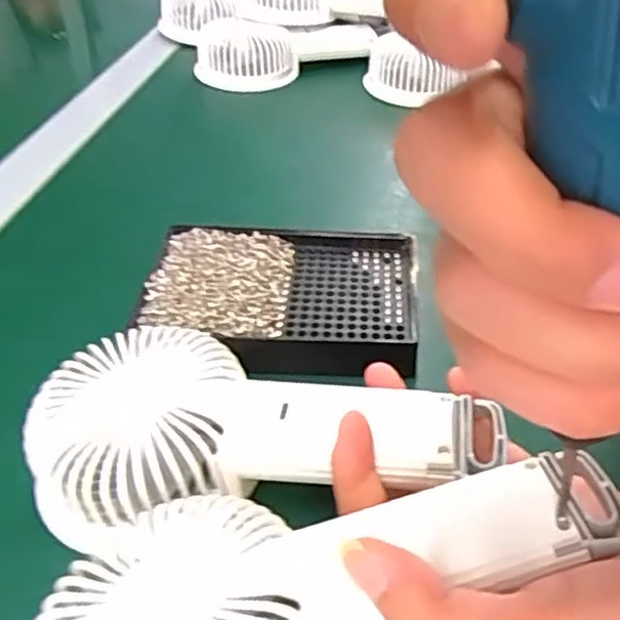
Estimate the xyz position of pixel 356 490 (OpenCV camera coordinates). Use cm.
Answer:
(1.8, 6.2, 23.0)

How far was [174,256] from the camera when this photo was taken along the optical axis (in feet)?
1.168

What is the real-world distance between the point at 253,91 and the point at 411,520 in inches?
17.46

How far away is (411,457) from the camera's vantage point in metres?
0.242

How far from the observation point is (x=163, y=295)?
333 mm

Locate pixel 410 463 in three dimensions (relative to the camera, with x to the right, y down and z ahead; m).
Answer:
(0.038, 0.056, 0.241)

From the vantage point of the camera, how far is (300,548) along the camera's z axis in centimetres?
20.5

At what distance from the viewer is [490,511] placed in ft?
0.673

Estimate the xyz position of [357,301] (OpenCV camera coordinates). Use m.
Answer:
(0.027, -0.005, 0.343)

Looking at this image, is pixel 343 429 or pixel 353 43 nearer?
pixel 343 429

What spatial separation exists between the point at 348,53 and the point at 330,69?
2.4cm

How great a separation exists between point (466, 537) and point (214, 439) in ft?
0.329

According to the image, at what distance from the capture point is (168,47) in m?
0.638

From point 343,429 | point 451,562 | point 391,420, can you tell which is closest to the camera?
point 451,562

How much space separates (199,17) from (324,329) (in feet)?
1.405

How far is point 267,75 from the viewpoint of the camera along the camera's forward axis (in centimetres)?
56.3

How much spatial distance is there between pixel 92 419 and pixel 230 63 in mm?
392

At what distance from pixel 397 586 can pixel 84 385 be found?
0.151 m

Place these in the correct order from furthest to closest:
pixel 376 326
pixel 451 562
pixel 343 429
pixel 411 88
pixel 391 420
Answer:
pixel 411 88
pixel 376 326
pixel 391 420
pixel 343 429
pixel 451 562

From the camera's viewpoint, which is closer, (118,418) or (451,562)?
(451,562)

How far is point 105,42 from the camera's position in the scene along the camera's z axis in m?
1.817

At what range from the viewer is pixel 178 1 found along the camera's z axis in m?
0.644

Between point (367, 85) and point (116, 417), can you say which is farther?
point (367, 85)
